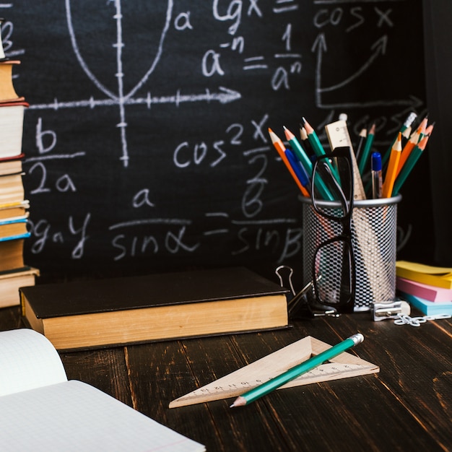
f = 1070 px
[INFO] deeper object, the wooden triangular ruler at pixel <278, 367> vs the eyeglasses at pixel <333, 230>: The eyeglasses
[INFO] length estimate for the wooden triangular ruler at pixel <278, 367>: 14.9 centimetres
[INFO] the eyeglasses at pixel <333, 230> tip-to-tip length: 13.6 centimetres
